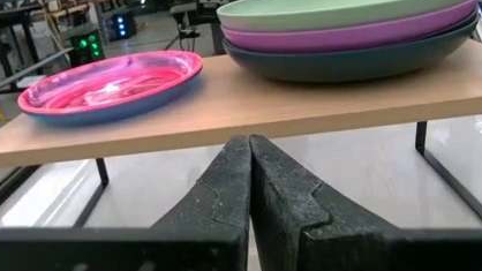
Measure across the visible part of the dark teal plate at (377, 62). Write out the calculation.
Real size ≈ 15.5 cm
Edges: (241, 66), (462, 43)
Size in the image = √((462 - 241)² + (66 - 43)²) = 222 px
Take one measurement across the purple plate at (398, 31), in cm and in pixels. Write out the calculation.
Real size ≈ 16.0 cm
Edges: (235, 45), (471, 14)
Size in the image = √((471 - 235)² + (45 - 14)²) = 238 px
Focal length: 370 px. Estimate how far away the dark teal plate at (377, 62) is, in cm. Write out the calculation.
Depth = focal length · real size / size in the image = 370 · 15.5 / 222 = 25.8 cm
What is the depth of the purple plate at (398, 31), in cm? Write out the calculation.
Depth = focal length · real size / size in the image = 370 · 16.0 / 238 = 24.9 cm
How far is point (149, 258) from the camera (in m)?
0.035
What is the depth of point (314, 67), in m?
0.250
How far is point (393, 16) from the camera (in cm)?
23.0
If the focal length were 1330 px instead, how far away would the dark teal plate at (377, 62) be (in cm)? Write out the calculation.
Depth = focal length · real size / size in the image = 1330 · 15.5 / 222 = 92.9 cm
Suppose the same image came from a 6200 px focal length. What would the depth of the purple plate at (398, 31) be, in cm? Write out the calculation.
Depth = focal length · real size / size in the image = 6200 · 16.0 / 238 = 416.8 cm
